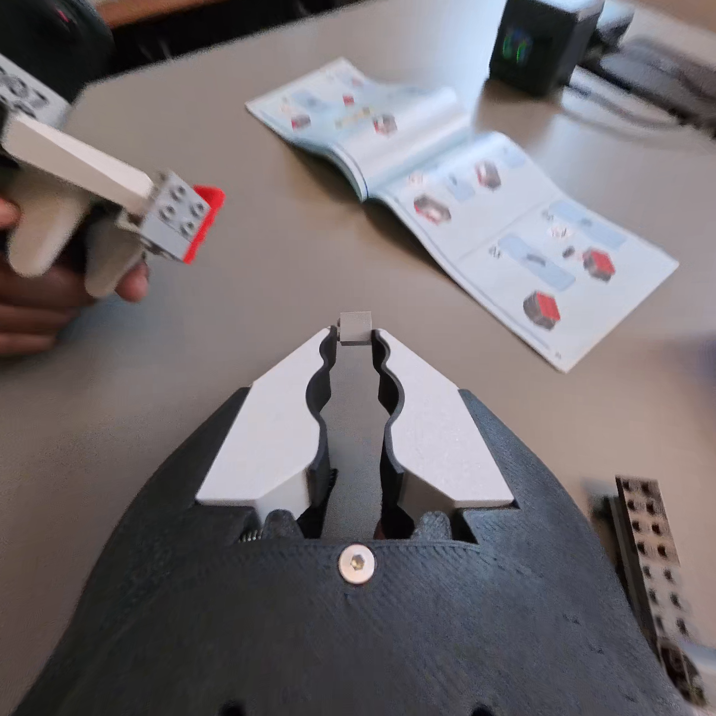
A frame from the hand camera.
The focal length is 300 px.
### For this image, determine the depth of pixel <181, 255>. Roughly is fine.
11 centimetres

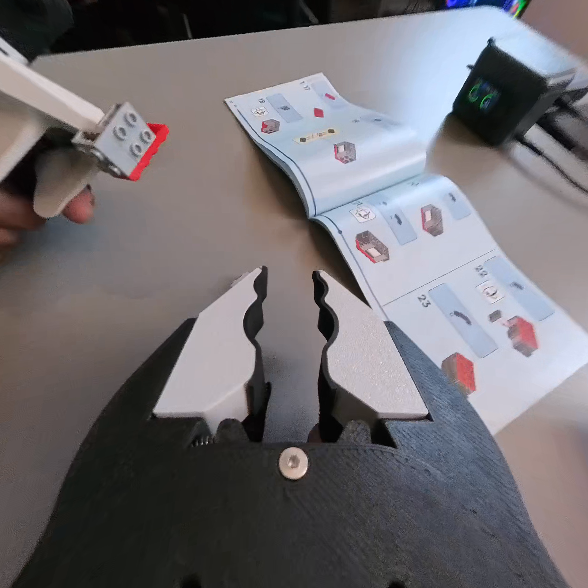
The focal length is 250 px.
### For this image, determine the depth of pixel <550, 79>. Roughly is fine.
21 centimetres

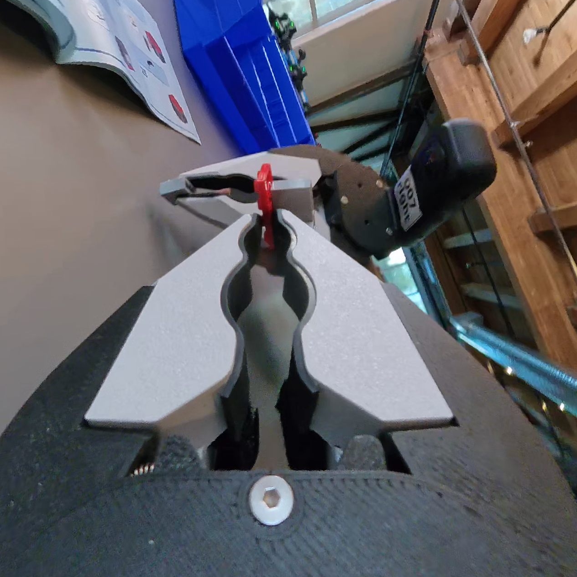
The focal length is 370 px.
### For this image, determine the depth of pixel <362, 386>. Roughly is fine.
7 centimetres

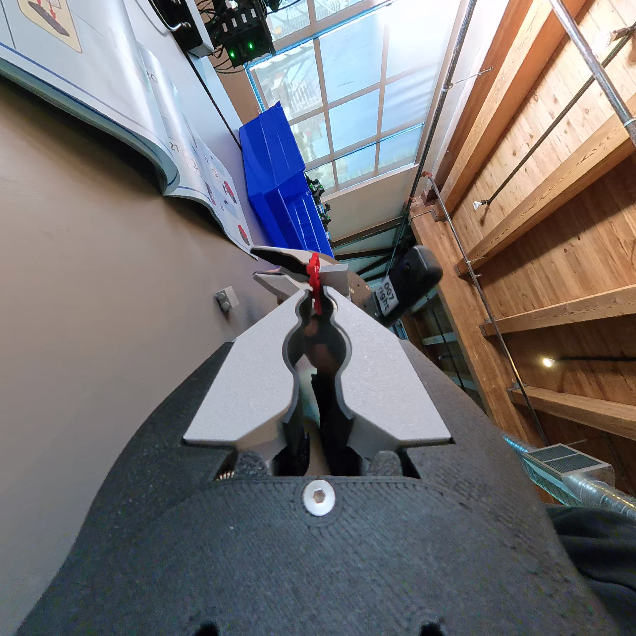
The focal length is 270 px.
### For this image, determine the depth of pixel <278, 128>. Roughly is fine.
50 centimetres

